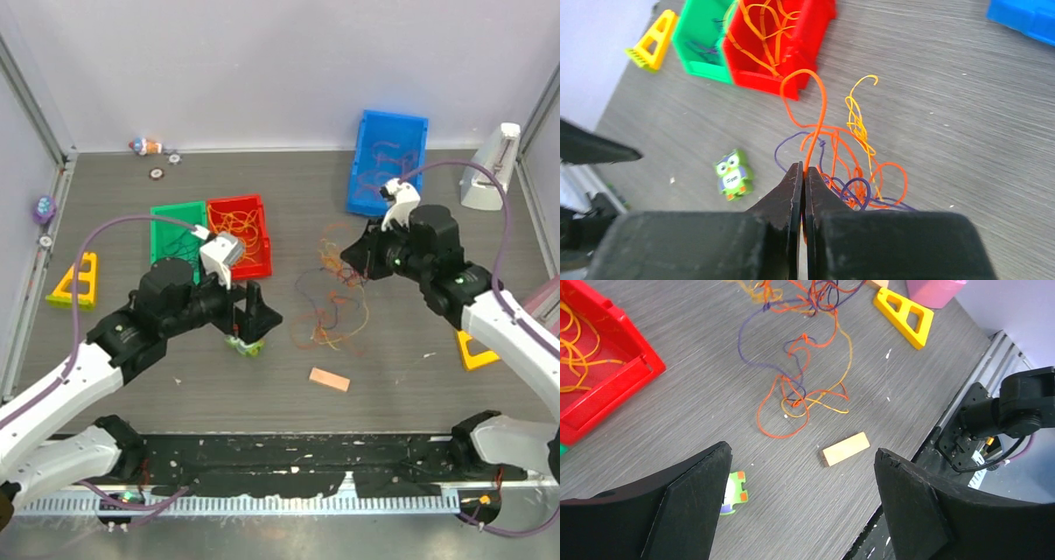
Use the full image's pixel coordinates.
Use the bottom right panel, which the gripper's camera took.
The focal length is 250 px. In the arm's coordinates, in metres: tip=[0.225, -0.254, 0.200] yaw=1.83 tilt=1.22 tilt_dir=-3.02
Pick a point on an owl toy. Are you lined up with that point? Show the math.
Owl toy: at (733, 493)
Where the gripper would land if lowered straight down: (752, 479)
Offset right in the picture: about -0.023 m
Offset up in the picture: about -0.018 m
Picture right, in the arm's axes = (cos(yaw), sin(yaw)) = (cos(1.83), sin(1.83)) = (-0.256, 0.967)
Picture up, in the arm's axes = (-sin(yaw), cos(yaw)) = (-0.967, -0.256)
Move = offset right * picture right + offset up * picture up = -0.023 * (-0.256, 0.967) + (-0.018) * (-0.967, -0.256) = (0.023, -0.018) m
New position = tip + move = (0.225, -0.254) + (0.023, -0.018) = (0.248, -0.272) m
Length of the move = sqrt(0.023^2 + (-0.018)^2) = 0.029 m
Lined up (within 0.02 m)? 0.029 >= 0.02, so no
